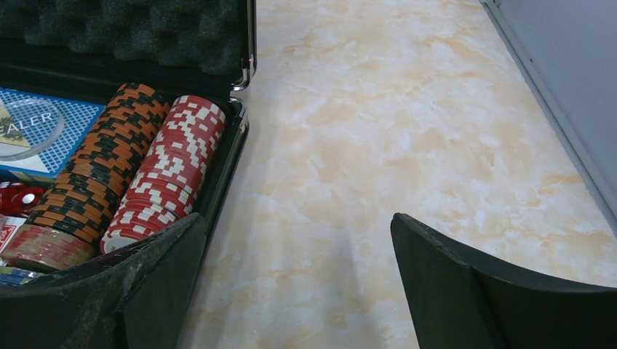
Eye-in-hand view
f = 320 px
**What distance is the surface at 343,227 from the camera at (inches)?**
I'd estimate 8.7 inches.

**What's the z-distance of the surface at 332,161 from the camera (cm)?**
It's roughly 25.1 centimeters from the lens.

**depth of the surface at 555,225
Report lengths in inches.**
Somewhere near 9.2 inches.

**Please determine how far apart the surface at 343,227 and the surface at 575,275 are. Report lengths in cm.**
Close to 16.1 centimeters.

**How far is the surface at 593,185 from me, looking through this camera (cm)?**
Approximately 25.3 centimeters.

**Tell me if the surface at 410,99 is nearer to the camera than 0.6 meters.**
Yep

